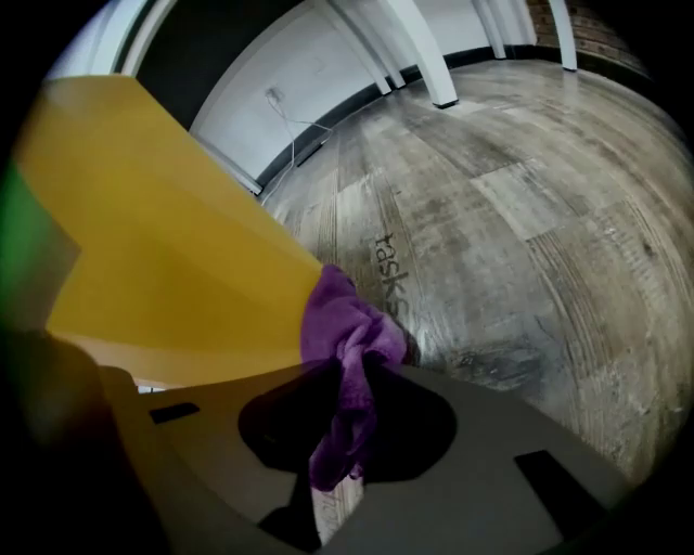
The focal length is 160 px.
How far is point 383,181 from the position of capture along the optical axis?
24.9cm

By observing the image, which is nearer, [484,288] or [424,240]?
[484,288]

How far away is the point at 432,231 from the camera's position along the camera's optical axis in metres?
0.162

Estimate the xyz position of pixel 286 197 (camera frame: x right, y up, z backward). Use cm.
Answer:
(-23.9, 30.4, -54.9)

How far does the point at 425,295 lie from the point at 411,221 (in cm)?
9.3

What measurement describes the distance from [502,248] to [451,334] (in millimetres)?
89

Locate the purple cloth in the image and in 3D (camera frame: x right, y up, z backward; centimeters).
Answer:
(349, 330), at (-0.1, -3.6, -11.3)

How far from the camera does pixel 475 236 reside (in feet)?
0.432

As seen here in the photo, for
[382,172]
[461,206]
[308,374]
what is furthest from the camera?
[382,172]

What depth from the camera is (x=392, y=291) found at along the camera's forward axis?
162 mm

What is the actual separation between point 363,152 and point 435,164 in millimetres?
234

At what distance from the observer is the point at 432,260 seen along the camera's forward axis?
0.150 m

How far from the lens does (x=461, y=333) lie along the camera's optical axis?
0.365ft

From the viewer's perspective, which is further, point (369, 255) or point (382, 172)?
point (382, 172)

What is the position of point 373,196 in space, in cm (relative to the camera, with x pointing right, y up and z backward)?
(3.6, 13.3, -24.5)

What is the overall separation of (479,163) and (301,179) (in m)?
0.574

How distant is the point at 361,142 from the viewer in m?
0.397

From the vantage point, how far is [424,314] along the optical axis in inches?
5.29
